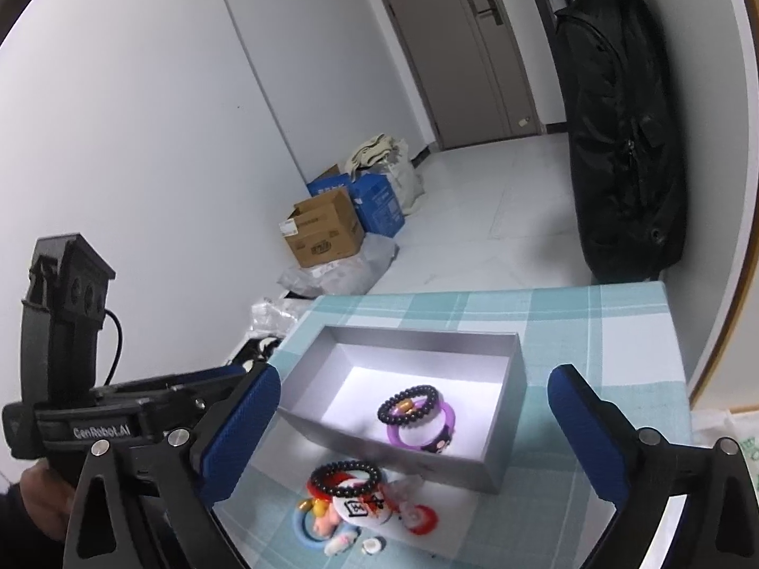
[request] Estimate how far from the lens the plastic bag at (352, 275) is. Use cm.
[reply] 117.1 cm or so.
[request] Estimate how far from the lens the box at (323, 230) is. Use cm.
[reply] 118.1 cm or so.
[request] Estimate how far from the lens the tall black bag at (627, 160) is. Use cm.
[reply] 31.7 cm or so.
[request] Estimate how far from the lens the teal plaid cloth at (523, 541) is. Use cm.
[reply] 14.2 cm or so.
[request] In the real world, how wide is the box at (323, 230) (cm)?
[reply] Around 29.2 cm across.
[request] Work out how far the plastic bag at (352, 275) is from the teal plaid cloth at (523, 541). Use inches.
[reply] approx 42.5 in
